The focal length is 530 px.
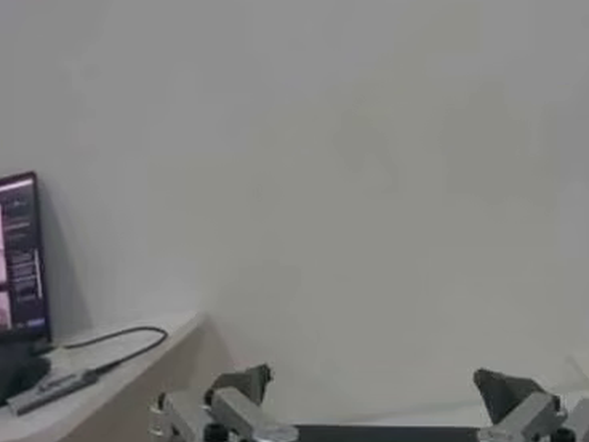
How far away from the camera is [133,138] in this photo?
801 millimetres

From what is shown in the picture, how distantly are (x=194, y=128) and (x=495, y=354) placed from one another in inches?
20.88

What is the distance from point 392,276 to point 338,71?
0.948 ft

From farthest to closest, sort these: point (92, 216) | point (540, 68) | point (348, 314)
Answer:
point (92, 216) > point (348, 314) > point (540, 68)

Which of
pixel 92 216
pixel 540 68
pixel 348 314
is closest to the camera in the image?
pixel 540 68

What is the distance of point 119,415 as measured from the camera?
85.6cm

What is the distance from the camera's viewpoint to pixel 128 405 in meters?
0.85

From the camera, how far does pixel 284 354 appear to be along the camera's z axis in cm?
77.6

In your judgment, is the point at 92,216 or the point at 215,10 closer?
the point at 215,10

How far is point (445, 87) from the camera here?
0.68 m

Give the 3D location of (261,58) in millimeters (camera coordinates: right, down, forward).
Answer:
(-43, -222, 743)

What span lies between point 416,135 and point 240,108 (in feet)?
0.81

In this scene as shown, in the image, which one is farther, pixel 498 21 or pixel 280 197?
pixel 280 197

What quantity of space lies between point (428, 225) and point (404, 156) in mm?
99

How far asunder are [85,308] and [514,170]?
66.7 cm

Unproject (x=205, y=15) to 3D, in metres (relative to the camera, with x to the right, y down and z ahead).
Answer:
(-0.120, -0.282, 0.757)

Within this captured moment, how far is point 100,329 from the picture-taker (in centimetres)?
81.7

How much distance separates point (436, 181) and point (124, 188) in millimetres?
454

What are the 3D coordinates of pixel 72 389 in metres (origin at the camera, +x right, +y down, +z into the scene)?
(-0.220, 0.169, 0.545)

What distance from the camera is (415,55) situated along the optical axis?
2.266ft

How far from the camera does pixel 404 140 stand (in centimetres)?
70.5

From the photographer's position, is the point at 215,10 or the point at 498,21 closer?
the point at 498,21

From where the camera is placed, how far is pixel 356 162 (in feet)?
2.38
